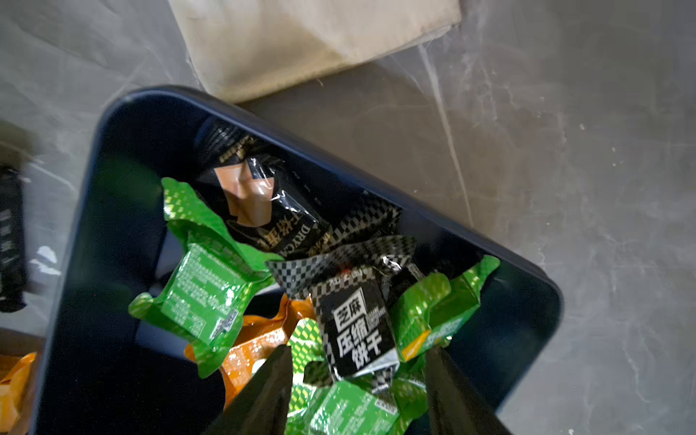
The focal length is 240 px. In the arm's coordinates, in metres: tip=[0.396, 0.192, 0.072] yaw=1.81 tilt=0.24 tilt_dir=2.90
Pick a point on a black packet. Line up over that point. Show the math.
Black packet: at (357, 331)
Going straight down, the gripper lands at: (350, 324)
Gap right in the picture ≈ 0.003 m
Gap up in the picture ≈ -0.003 m
Picture right, in the arm's axes = (cos(yaw), sin(yaw)) = (cos(1.81), sin(1.81)) = (-0.237, 0.972)
Picture up, in the arm's axes = (-sin(yaw), cos(yaw)) = (-0.972, -0.237)
Move = gap right × picture right + gap up × picture up = 0.003 × (-0.237, 0.972) + (-0.003) × (-0.972, -0.237) = (0.002, 0.004) m
New position = tip + move = (0.396, 0.192) + (0.002, 0.004) = (0.398, 0.196) m
Length of the move = √(0.002² + 0.004²) = 0.004 m
Lined up before moving (within 0.02 m)? 0.004 < 0.02, so yes
